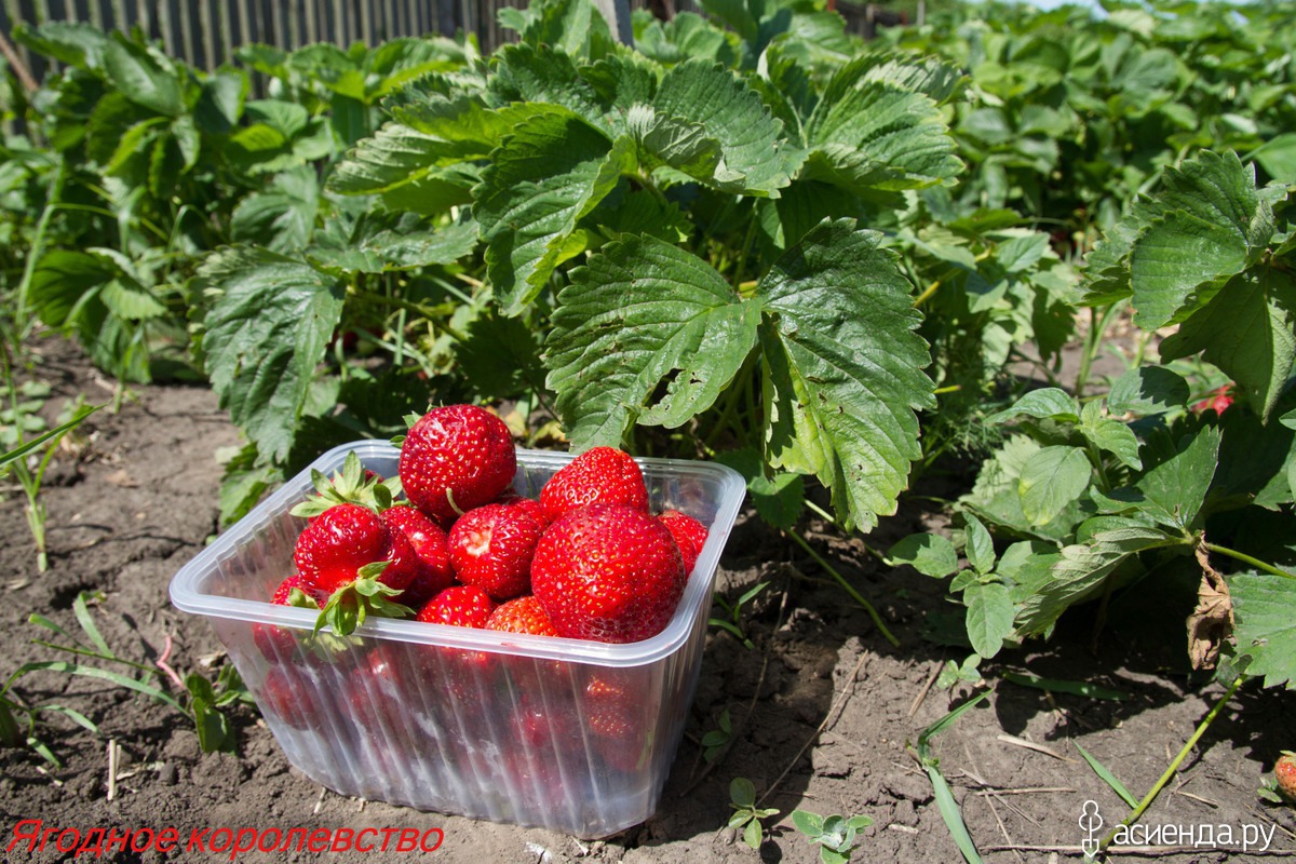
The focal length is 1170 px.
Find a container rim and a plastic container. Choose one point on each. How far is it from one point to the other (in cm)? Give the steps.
Container rim: pixel (449, 635), depth ≈ 32.4 cm
Plastic container: pixel (467, 677), depth ≈ 33.5 cm
Gap in the image plane ≈ 1.4 cm
Depth gap = 33.5 − 32.4 = 1.1 cm
Total distance = √(gap in the image plane² + depth gap²) = √(1.4² + 1.1²) = 1.8 cm
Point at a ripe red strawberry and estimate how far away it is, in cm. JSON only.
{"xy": [608, 574], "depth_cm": 32.1}
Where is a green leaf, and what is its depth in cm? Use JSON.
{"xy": [842, 368], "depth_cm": 39.2}
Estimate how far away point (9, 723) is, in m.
0.41
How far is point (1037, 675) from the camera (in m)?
0.42
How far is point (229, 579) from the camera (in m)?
0.38
